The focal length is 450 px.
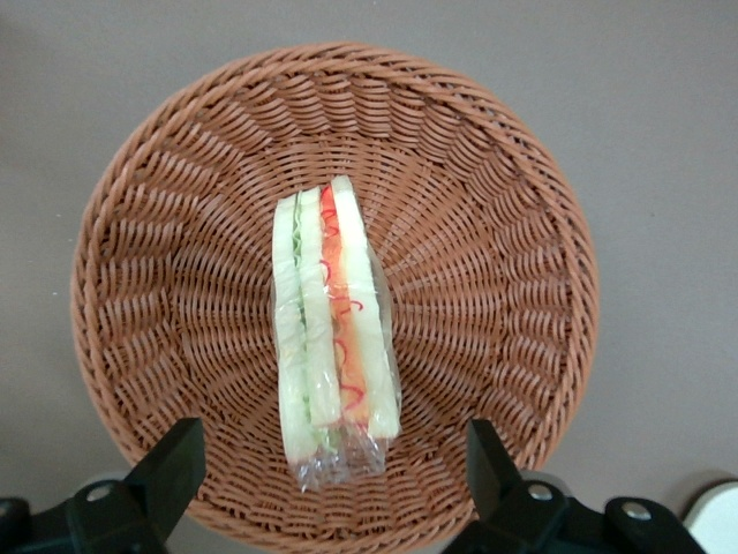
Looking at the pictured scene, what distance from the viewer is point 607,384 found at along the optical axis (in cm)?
31.2

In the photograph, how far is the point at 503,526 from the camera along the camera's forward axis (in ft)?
0.29

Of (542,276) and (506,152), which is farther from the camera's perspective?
(542,276)

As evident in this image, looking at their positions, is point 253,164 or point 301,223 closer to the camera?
point 301,223

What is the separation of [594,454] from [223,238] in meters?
0.30

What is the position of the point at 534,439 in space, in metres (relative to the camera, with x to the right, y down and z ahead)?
(0.093, 0.089, 0.254)

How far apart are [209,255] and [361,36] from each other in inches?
6.63

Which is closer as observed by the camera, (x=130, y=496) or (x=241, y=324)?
(x=130, y=496)

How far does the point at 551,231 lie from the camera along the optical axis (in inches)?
9.66

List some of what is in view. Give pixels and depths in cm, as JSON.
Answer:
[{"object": "basket", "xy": [484, 196], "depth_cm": 27.4}, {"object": "sandwich", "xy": [331, 347], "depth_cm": 19.5}]

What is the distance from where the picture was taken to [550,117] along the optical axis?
0.29m

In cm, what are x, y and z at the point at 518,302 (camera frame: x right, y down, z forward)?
(9.3, 1.3, 28.4)

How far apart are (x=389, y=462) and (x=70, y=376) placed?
229 mm

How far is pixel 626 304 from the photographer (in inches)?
11.98

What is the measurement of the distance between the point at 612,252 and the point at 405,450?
0.19 metres

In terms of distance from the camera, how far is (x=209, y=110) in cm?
23.7

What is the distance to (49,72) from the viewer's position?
282mm

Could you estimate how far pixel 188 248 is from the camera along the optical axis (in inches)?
11.23
